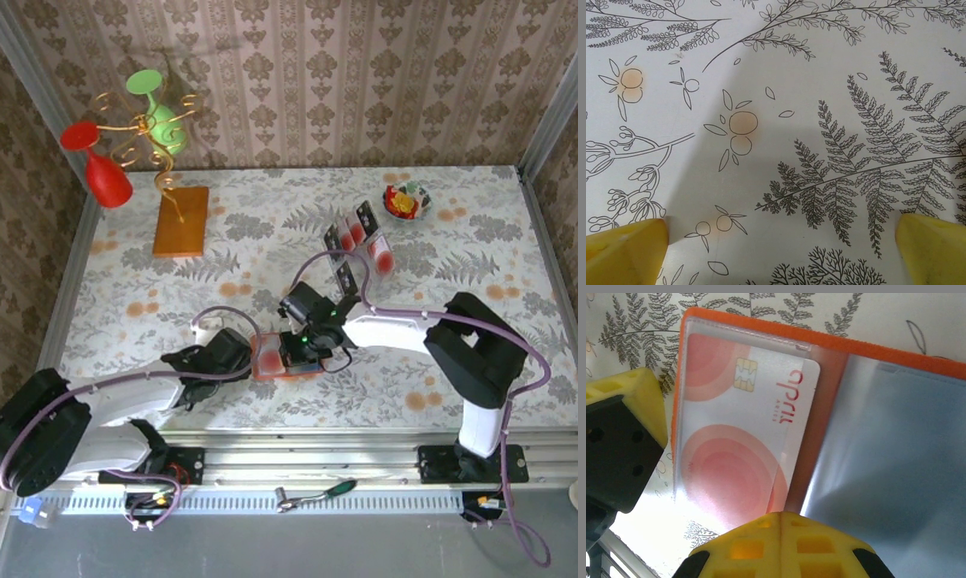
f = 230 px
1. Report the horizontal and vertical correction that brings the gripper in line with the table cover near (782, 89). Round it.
Left 0 centimeters, up 5 centimeters.
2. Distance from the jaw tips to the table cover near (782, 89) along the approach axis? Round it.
4 centimeters.
